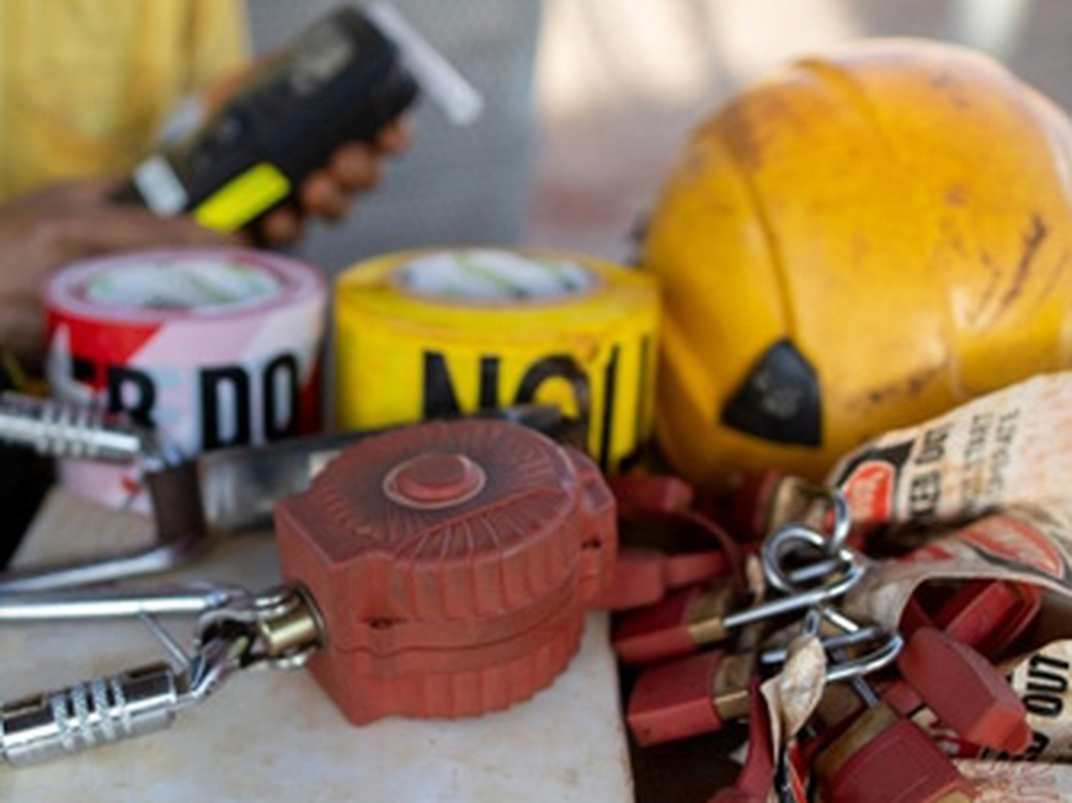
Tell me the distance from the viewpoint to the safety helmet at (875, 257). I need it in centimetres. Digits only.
60.4
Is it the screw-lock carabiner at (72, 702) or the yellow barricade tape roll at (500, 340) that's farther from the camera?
yellow barricade tape roll
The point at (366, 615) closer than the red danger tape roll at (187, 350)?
yes
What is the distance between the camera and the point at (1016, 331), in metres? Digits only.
0.603
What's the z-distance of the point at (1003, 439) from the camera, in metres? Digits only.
0.584
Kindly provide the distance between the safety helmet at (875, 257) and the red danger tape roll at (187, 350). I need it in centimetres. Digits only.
26.0
